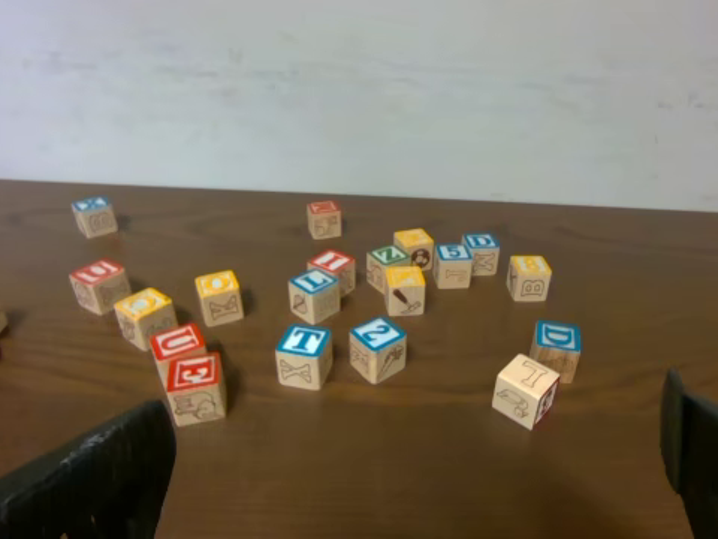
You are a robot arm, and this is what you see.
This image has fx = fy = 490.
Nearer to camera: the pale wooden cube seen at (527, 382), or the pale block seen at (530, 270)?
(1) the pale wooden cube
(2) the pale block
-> (1) the pale wooden cube
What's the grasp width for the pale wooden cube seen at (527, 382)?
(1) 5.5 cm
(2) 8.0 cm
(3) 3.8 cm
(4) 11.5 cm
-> (3) 3.8 cm
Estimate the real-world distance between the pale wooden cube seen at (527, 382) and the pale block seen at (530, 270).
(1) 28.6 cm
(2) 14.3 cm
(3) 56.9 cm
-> (2) 14.3 cm
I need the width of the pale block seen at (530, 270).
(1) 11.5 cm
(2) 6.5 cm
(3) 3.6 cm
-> (3) 3.6 cm
